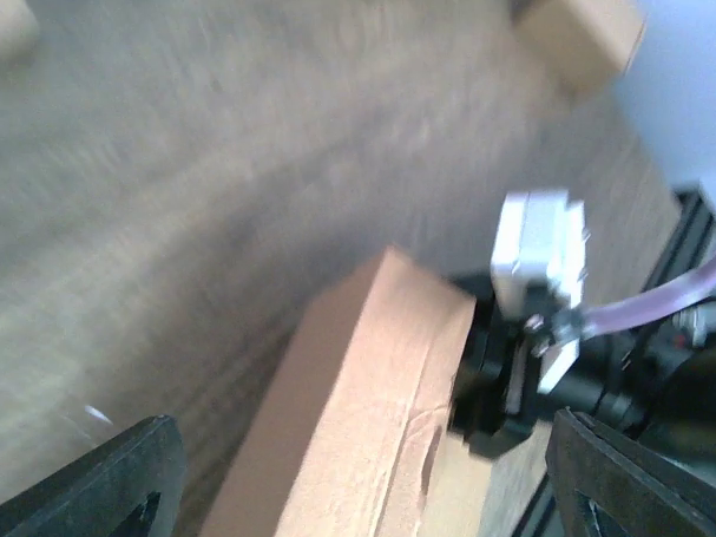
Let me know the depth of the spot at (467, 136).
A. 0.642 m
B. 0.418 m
B.
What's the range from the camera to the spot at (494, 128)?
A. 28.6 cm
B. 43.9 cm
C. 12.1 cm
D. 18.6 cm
B.
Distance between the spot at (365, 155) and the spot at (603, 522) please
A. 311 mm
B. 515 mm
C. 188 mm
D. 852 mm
A.
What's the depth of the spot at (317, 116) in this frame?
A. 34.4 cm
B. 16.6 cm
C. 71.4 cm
A.
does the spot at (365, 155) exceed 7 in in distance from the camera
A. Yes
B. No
A.
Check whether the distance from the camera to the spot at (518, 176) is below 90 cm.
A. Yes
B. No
A.
